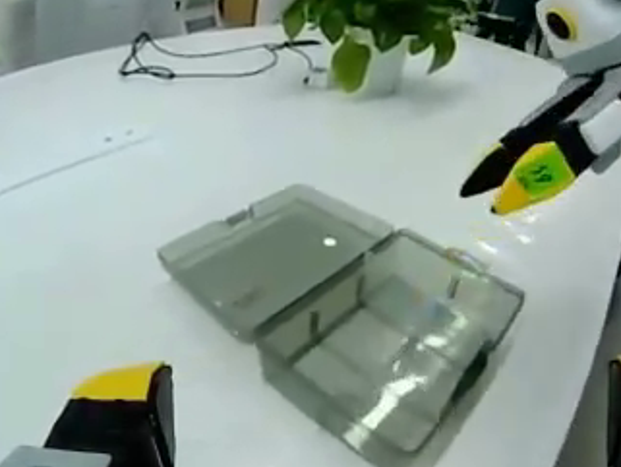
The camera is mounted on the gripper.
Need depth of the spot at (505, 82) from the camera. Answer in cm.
97 centimetres

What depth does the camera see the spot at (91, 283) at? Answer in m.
0.31 metres

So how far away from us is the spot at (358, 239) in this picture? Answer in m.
0.34 metres

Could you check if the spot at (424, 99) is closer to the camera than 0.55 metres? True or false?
false

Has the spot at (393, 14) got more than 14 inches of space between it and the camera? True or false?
true

